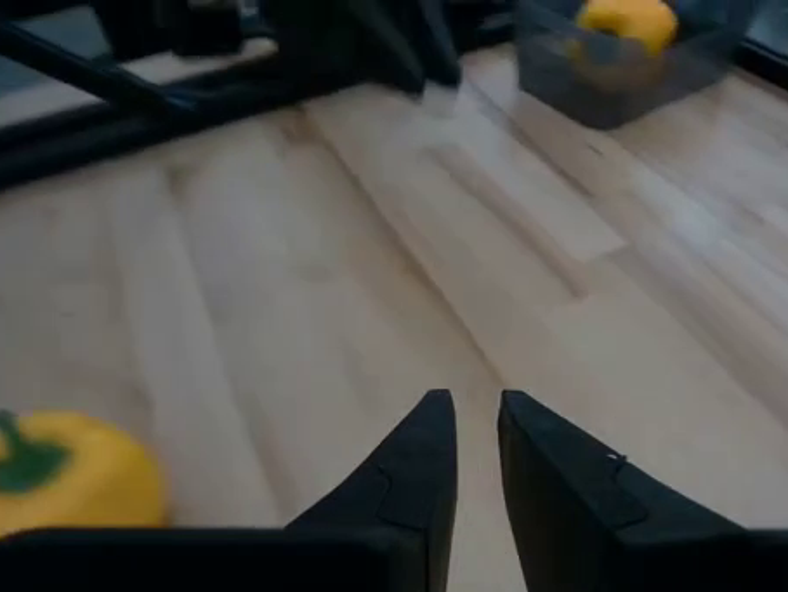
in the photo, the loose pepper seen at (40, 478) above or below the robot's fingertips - below
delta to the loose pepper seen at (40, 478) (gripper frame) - left 16cm, then down 8cm, then forward 8cm
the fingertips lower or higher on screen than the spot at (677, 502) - higher
